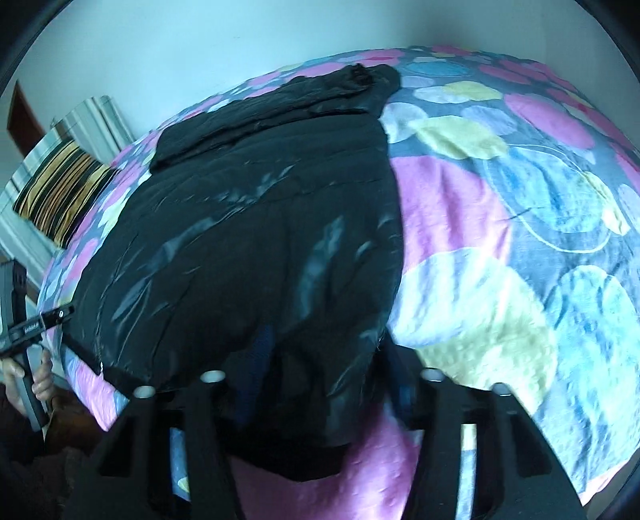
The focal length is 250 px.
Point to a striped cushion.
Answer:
(60, 192)

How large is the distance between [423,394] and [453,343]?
0.149 ft

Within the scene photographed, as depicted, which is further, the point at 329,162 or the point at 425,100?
the point at 425,100

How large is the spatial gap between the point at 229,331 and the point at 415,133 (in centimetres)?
24.1

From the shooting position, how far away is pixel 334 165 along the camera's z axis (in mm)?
178

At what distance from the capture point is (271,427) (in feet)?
0.29

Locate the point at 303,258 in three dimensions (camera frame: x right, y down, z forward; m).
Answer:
(-0.012, -0.005, 0.137)

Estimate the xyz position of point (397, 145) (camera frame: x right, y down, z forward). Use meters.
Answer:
(0.070, -0.116, 0.206)

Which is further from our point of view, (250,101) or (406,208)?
(250,101)

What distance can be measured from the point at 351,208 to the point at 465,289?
84 millimetres

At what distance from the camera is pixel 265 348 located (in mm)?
100

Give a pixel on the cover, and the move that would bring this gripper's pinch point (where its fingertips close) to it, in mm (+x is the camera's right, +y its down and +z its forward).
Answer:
[500, 240], offset (110, -53, -5)

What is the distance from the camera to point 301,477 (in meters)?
0.08

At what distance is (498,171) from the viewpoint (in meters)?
0.15

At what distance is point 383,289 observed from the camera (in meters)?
0.12

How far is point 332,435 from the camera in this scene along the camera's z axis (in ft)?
0.28

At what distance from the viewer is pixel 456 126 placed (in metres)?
0.21

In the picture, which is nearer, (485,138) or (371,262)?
(371,262)

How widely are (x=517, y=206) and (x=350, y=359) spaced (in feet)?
0.51
